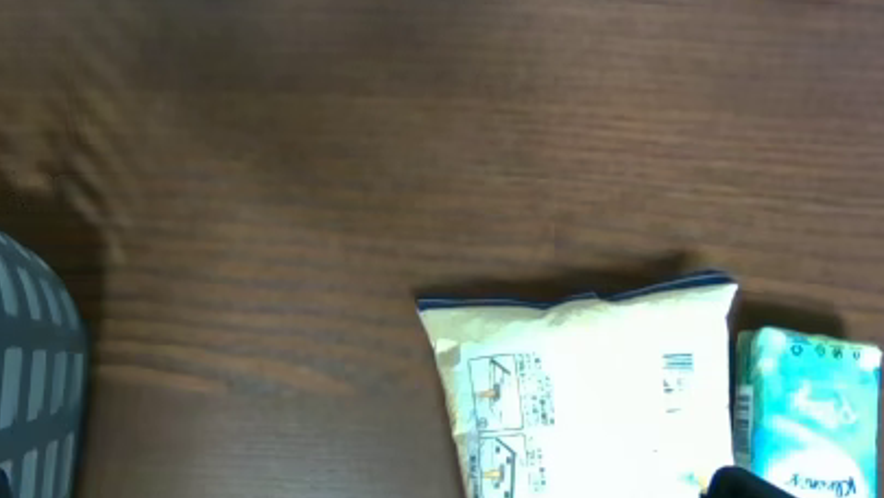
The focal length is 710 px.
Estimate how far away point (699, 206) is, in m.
0.339
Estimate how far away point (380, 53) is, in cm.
34.9
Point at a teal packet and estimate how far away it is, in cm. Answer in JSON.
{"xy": [808, 376], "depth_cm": 29.7}
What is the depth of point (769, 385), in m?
0.298
